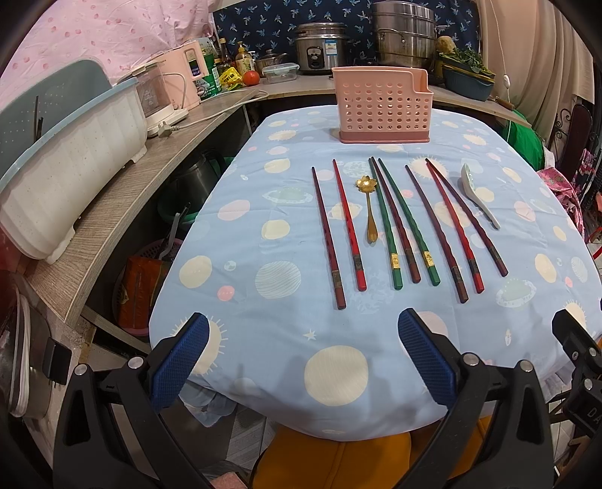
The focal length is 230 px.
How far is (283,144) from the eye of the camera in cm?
44.1

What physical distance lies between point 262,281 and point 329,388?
12.6 cm

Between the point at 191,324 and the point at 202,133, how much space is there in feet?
1.445

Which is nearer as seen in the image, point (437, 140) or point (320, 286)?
point (320, 286)

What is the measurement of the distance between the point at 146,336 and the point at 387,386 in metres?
0.497

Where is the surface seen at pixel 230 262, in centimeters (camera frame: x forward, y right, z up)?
(26.0, -8.3, -2.1)

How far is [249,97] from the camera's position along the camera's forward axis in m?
0.592

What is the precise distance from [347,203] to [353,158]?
12.1 centimetres

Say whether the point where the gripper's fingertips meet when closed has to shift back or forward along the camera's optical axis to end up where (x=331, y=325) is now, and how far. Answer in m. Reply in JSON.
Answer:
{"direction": "forward", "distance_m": 0.066}

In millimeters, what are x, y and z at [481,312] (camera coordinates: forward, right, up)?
(169, 176, -67)

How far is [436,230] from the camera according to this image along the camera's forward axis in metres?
0.243

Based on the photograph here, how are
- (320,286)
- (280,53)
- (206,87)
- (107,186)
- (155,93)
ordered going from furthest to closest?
(280,53), (206,87), (155,93), (107,186), (320,286)

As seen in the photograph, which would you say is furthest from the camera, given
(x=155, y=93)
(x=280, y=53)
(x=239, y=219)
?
(x=280, y=53)

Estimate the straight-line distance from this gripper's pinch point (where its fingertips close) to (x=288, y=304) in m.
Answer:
0.090

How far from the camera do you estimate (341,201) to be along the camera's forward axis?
11.81 inches

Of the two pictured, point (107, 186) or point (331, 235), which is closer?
point (331, 235)

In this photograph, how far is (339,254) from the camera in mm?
244

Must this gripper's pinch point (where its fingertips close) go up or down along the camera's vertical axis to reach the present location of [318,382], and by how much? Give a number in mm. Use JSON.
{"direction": "down", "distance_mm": 78}

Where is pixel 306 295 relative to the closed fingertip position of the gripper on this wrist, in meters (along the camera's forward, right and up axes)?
(0.089, 0.005, -0.014)

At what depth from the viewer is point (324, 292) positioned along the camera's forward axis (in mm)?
218

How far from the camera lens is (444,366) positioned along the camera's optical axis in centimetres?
6.3

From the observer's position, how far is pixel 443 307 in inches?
7.25

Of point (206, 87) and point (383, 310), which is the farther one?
point (206, 87)

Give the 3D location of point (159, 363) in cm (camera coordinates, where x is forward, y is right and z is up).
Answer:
(6.5, -5.2, -4.4)

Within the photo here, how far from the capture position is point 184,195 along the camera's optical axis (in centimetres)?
59.9

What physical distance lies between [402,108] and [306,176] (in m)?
0.224

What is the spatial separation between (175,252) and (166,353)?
58.1 centimetres
